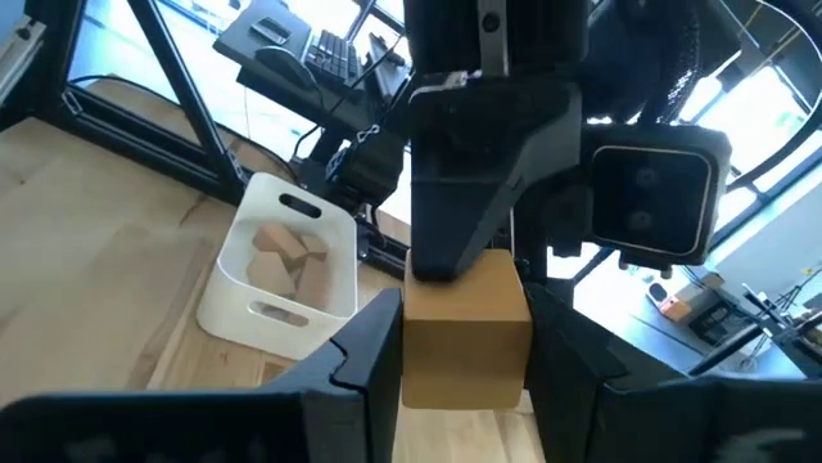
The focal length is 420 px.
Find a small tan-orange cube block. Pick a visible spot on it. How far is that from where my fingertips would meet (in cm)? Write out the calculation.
Where the fingertips would meet: at (459, 303), depth ≈ 10.9 cm
Small tan-orange cube block: at (466, 315), depth ≈ 9.2 cm
Ahead = object depth - fingertip depth = 9.2 - 10.9 = -1.7 cm
Right of the fingertips ≈ 0.0 cm
Down from the fingertips ≈ 0.0 cm
Total distance = √(ahead² + right² + down²) = √((-1.7)² + 0.0² + 0.0²) = 1.7 cm
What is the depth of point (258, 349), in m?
0.415
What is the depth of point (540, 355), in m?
0.085
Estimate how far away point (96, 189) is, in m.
0.445
